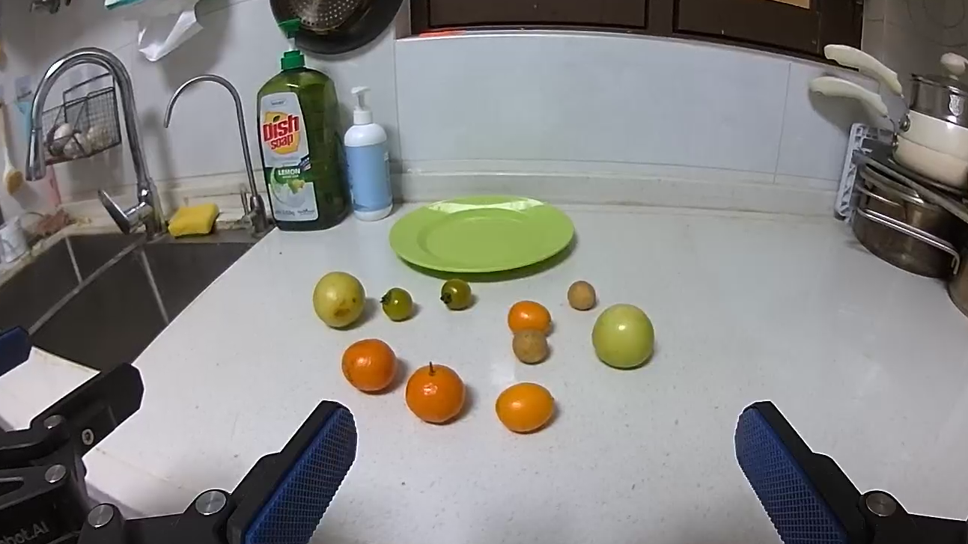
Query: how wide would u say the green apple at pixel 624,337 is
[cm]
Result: About 5 cm.
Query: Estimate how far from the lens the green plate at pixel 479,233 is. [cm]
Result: About 57 cm.
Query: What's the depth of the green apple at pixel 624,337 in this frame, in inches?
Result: About 13 in.
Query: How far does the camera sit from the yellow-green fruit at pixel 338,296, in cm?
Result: About 37 cm.
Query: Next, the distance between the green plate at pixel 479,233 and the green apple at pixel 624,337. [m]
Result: About 0.29 m.
